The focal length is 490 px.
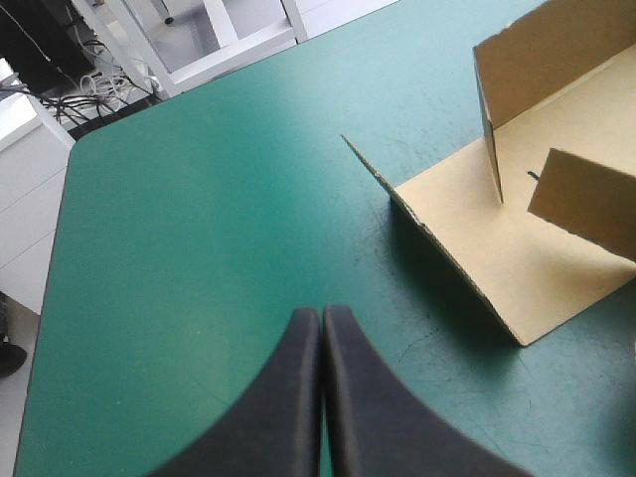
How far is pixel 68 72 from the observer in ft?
7.691

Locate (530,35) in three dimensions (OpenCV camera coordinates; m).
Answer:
(0.171, -0.142, 0.392)

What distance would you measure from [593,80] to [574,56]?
41mm

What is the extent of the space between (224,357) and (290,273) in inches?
3.51

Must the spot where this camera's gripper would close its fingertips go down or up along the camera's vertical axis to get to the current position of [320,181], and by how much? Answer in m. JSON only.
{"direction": "up", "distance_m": 0.065}

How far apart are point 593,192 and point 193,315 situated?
328mm

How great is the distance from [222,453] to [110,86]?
2.461 m

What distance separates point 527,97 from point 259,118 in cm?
29.4

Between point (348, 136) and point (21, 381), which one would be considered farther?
point (21, 381)

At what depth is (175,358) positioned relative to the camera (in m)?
0.416

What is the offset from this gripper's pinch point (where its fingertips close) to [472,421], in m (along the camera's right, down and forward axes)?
(0.101, 0.103, 0.200)

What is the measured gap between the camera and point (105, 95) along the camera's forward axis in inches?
87.99

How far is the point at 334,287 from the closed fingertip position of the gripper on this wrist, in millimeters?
295

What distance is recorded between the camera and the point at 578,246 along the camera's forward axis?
37.0 centimetres

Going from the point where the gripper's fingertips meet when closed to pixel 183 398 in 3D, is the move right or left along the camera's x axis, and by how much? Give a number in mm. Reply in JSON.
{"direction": "left", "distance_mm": 105}

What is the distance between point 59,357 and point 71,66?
225.3cm

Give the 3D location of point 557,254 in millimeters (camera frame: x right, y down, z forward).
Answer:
(182, 31, 370)

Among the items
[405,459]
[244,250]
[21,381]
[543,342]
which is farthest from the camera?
[21,381]

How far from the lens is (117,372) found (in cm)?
42.5

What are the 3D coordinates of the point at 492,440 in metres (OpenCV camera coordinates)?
(0.111, 0.142, 0.311)

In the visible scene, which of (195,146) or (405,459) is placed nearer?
(405,459)

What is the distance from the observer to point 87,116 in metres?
2.198

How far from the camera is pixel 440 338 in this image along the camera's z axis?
0.360 meters

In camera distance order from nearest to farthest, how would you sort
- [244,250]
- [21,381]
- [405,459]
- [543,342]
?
[405,459]
[543,342]
[244,250]
[21,381]

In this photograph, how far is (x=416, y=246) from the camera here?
16.28 inches

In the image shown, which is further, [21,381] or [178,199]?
[21,381]

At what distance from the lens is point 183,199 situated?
1.772ft
